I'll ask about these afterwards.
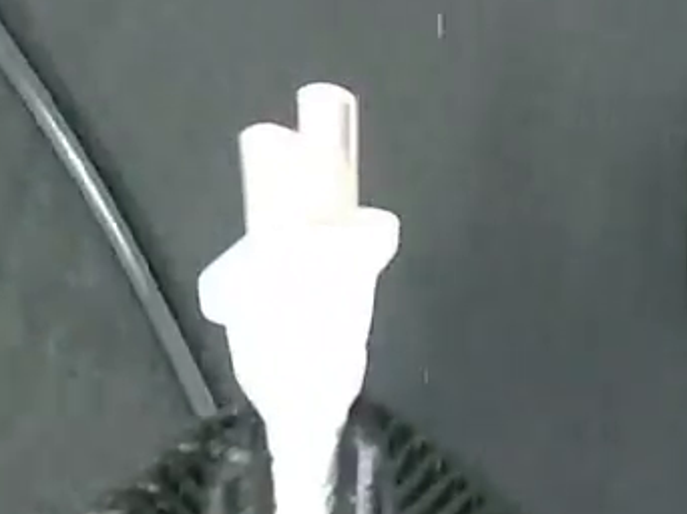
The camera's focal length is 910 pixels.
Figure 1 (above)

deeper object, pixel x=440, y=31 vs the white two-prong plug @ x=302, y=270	pixel x=440, y=31
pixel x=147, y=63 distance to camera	6.3 inches
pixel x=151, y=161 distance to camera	6.4 inches
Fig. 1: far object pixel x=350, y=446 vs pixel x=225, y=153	pixel x=225, y=153
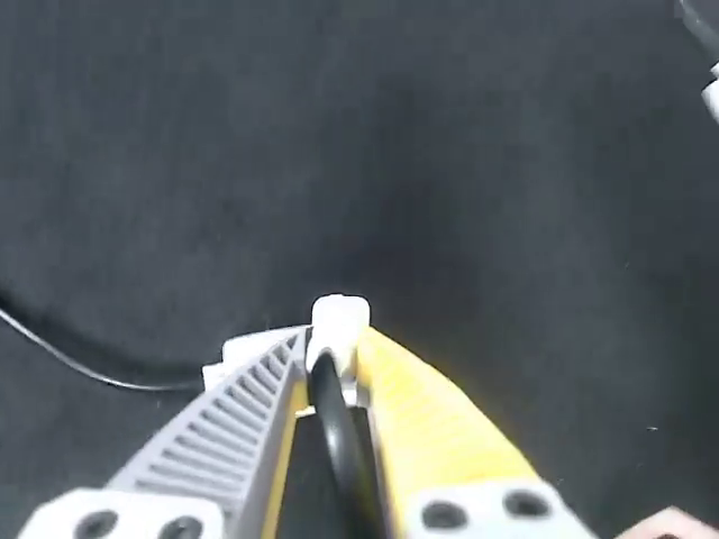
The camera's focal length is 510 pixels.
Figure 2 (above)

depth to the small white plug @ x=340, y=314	5.2 inches
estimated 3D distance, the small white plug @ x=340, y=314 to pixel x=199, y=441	2.1 inches
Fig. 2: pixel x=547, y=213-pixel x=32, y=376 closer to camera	pixel x=32, y=376
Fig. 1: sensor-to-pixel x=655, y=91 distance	7.5 inches
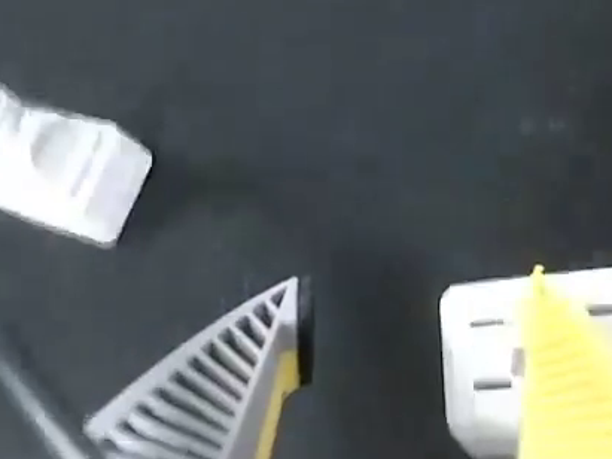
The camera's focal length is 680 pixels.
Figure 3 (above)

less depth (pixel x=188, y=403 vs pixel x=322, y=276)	pixel x=188, y=403
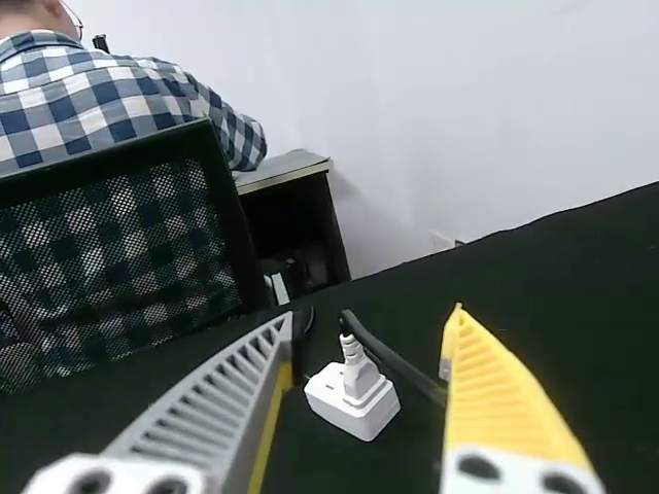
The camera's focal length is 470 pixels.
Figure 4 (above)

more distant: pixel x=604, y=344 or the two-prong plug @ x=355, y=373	pixel x=604, y=344
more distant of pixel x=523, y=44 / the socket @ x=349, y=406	pixel x=523, y=44
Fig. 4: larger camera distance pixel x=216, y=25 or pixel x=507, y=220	pixel x=216, y=25
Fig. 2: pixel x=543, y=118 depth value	10.3 inches
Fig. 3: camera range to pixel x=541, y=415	3.5 inches
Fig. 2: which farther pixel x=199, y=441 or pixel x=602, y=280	pixel x=602, y=280
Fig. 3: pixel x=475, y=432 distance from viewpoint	4.6 inches
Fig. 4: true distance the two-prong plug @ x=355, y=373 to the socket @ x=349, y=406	0.8 inches
